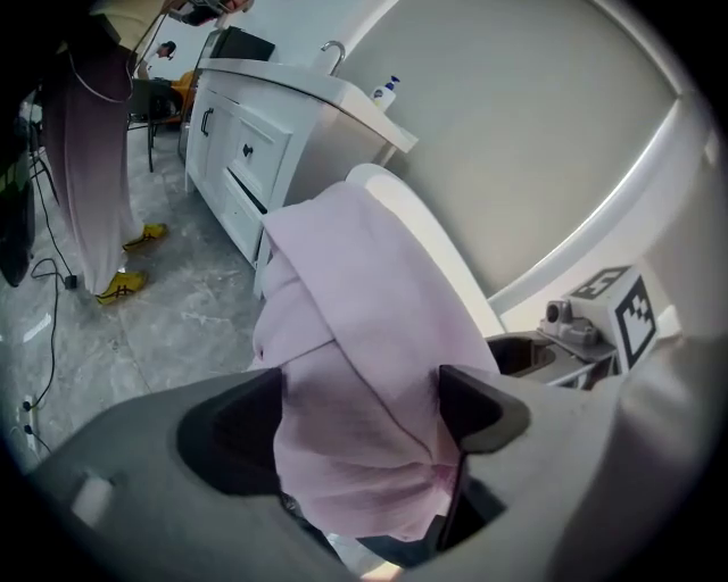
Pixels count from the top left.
| camera-to-spot at 523,259 distance | 68.3 centimeters. |
| the spot at 255,224 z distance from camera | 48.3 centimeters. |
| the spot at 448,176 range from camera | 69.1 centimeters. |
| the spot at 523,259 to the spot at 448,176 dist | 56.0 centimeters. |
